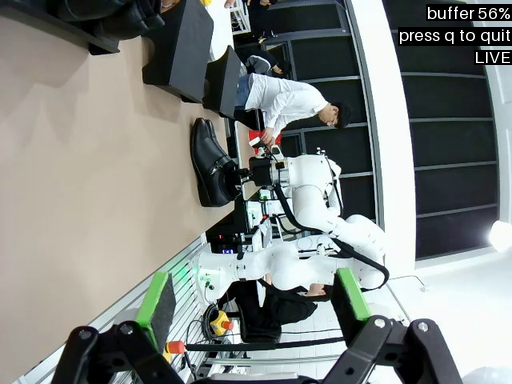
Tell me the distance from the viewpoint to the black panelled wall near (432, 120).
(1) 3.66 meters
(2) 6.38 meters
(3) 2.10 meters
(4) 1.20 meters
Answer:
1
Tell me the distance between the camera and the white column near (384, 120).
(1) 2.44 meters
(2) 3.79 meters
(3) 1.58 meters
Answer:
2
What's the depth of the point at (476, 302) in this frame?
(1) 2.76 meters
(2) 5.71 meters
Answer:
1
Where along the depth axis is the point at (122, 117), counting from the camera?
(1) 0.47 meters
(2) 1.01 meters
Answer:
1
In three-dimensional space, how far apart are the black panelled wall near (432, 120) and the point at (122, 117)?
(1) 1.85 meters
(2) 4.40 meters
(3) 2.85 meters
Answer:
2
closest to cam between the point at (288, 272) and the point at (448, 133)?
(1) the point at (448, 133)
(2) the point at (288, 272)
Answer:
2
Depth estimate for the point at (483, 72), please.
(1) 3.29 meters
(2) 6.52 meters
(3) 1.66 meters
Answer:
1
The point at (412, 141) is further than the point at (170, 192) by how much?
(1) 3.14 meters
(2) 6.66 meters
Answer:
1
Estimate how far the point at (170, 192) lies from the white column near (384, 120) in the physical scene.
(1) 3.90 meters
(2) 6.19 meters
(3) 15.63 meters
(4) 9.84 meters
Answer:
1
